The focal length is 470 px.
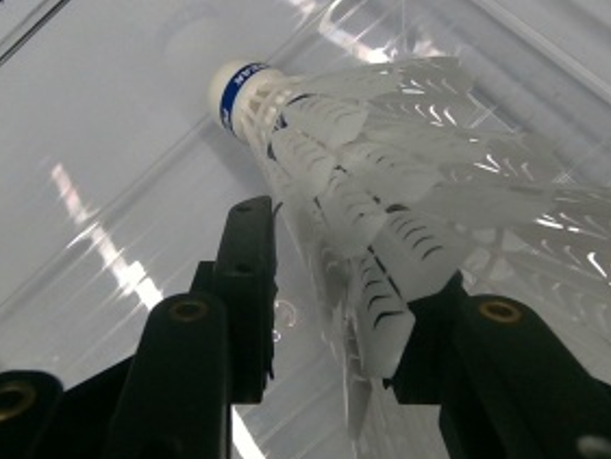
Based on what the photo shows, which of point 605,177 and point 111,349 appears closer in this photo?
point 605,177

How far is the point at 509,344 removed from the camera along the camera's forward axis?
6.8 cm

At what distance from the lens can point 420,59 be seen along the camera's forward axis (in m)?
0.166

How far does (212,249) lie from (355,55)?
89mm

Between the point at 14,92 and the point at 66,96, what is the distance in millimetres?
30

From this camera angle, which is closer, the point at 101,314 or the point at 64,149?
the point at 101,314

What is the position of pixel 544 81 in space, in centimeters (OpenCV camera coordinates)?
(7.9, -4.9, 16.0)

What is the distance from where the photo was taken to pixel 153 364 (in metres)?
0.061

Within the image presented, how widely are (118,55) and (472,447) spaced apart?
19.9 centimetres

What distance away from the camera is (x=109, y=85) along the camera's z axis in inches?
7.74

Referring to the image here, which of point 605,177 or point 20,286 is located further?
point 20,286

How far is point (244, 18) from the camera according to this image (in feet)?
0.624

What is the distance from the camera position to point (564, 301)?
13.0 cm

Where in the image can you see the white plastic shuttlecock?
[429,183]

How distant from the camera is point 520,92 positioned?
0.161 metres

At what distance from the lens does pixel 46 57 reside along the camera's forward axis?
0.208 m

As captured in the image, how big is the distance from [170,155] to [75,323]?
0.074 metres

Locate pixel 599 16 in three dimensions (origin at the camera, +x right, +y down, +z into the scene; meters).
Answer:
(0.098, -0.071, 0.162)
